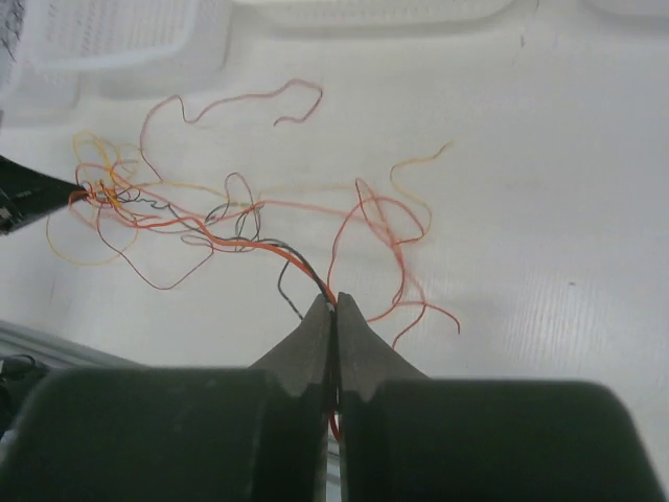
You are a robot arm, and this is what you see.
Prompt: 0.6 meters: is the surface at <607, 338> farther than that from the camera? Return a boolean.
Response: false

